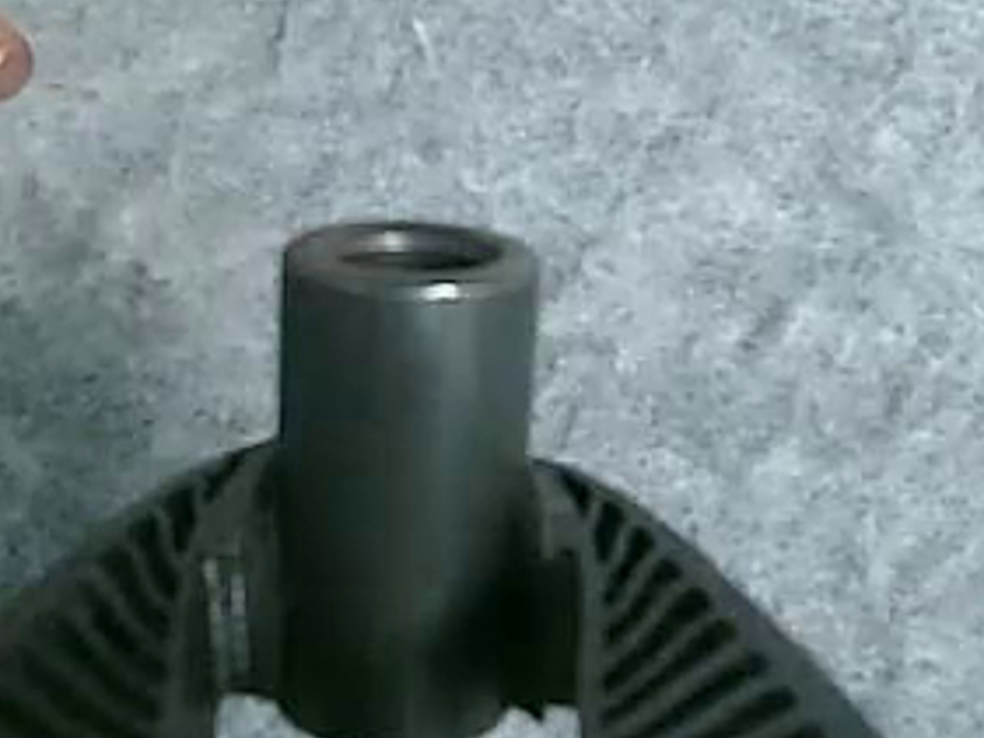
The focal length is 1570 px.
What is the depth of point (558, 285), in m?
0.211
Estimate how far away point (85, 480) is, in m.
0.187
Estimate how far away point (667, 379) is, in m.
0.205
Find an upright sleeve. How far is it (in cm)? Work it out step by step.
Pixel: (407, 372)
Edges: (280, 485), (529, 487)
Size in pixels = √((529 - 280)² + (487 - 485)²) = 249 px
True size ≈ 1.8 cm
Depth = focal length · true size / size in pixels = 1570 · 1.8 / 249 = 11.3 cm
